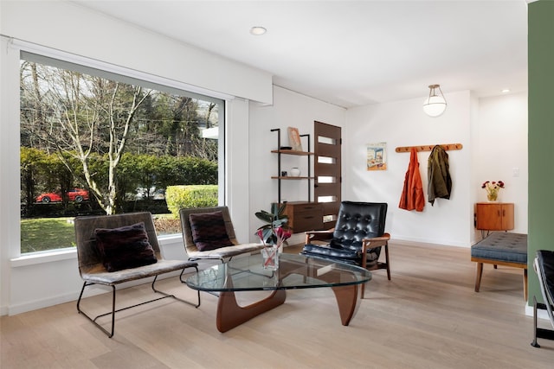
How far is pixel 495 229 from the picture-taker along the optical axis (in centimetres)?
592

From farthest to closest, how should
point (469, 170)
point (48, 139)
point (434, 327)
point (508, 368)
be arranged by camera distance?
1. point (469, 170)
2. point (48, 139)
3. point (434, 327)
4. point (508, 368)

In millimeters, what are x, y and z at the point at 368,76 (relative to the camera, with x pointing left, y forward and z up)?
(-1359, 5105, 1611)

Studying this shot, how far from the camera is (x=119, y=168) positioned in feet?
12.5

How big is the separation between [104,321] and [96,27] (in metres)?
2.65

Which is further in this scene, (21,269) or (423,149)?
(423,149)

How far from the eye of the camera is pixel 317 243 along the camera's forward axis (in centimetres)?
589

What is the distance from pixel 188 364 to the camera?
2.09 metres

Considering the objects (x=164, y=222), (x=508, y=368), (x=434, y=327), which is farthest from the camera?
(x=164, y=222)

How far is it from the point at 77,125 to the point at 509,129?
21.9ft

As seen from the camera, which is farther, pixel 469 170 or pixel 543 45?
pixel 469 170

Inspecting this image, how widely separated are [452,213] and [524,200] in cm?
123

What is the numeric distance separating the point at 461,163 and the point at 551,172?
3.44 meters

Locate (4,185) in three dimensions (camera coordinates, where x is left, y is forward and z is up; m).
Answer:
(2.21, 2.79, -0.01)

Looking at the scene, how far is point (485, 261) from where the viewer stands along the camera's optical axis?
331cm

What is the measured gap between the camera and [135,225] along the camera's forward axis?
10.6 ft

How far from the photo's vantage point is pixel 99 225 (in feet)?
10.1

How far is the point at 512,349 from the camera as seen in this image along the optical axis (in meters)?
2.24

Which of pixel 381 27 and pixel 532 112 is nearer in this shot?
pixel 532 112

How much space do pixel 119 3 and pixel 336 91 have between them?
375 cm

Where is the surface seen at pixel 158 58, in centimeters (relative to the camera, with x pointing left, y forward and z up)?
(129, 373, 138)

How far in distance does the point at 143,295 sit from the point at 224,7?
284cm

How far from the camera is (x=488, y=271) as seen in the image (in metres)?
4.18
